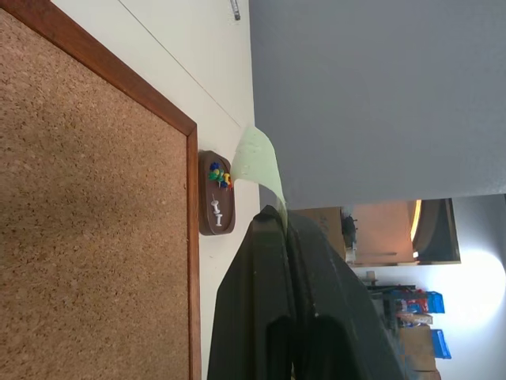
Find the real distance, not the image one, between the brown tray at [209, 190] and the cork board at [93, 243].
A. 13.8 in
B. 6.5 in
B
